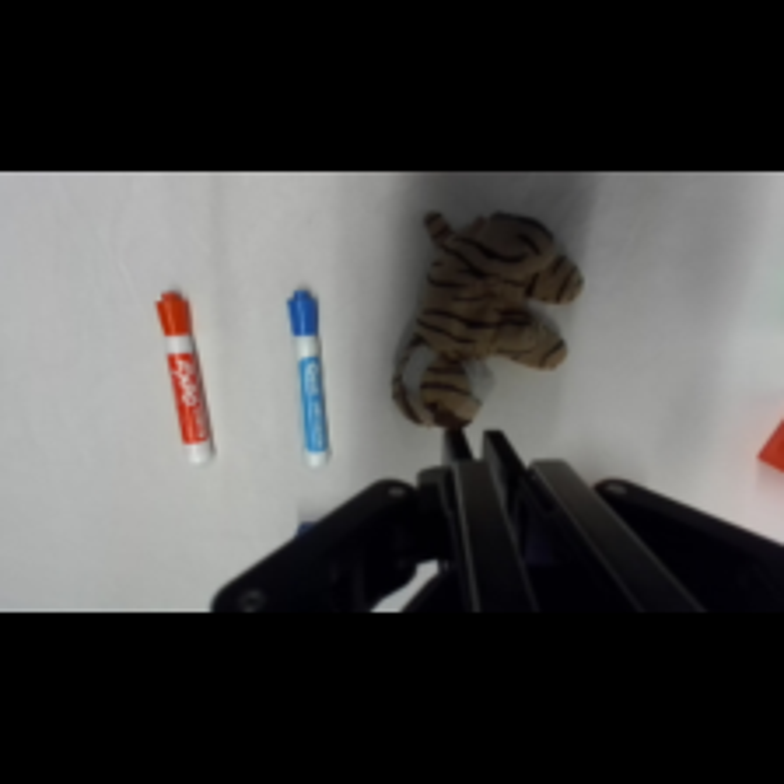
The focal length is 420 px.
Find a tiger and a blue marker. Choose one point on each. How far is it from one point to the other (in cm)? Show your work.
Tiger: pixel (477, 313), depth ≈ 23.9 cm
Blue marker: pixel (309, 376), depth ≈ 29.0 cm
Difference in the image plane ≈ 11.0 cm
Depth difference = 29.0 - 23.9 = 5.1 cm
Straight-line distance = √(difference in the image plane² + depth difference²) = √(11.0² + 5.1²) = 12.1 cm
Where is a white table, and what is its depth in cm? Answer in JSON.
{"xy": [666, 281], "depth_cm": 27.6}
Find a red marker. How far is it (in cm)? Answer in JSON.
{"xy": [183, 376], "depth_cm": 29.7}
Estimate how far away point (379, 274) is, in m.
0.284
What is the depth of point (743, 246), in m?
0.269
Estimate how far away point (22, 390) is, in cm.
31.8
